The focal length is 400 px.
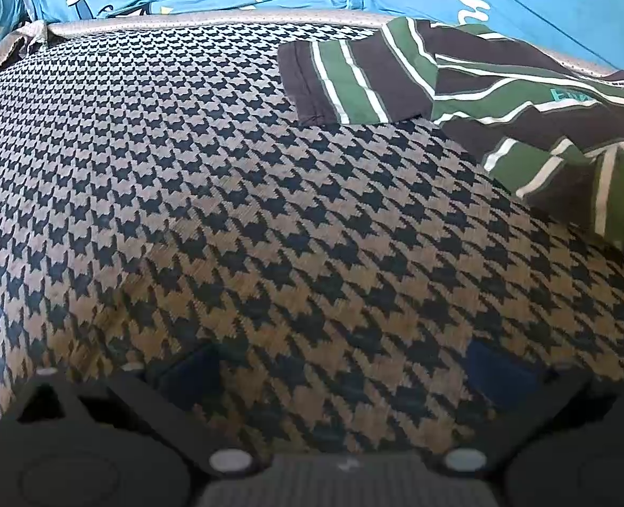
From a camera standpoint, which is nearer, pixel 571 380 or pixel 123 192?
pixel 571 380

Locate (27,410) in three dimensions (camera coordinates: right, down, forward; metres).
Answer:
(-0.066, 0.035, 0.068)

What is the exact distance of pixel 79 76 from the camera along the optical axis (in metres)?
0.406

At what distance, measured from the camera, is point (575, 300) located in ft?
0.530

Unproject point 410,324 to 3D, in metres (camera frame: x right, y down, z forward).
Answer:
(0.041, 0.030, 0.162)

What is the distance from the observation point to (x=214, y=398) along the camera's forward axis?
0.470 ft

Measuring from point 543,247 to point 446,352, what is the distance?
90 millimetres

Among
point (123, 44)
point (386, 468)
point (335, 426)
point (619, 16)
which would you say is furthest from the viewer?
point (123, 44)

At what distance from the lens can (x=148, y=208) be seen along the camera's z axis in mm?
224

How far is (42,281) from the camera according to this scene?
0.187 m

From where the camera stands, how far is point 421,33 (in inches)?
13.54

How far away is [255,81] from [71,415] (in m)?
0.321

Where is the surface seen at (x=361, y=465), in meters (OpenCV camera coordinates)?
(0.008, 0.036, 0.060)

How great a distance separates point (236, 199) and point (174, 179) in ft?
0.172

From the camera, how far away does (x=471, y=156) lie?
0.800 ft

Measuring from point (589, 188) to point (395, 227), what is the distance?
10.9 cm

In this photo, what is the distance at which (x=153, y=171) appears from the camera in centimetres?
25.4

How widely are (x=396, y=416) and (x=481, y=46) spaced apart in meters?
0.360

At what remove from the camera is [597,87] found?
292 millimetres

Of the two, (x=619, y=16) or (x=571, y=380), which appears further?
(x=619, y=16)

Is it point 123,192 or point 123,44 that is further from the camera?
point 123,44

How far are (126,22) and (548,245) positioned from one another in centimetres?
65.0

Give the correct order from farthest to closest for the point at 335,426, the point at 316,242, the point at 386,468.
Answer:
1. the point at 316,242
2. the point at 335,426
3. the point at 386,468
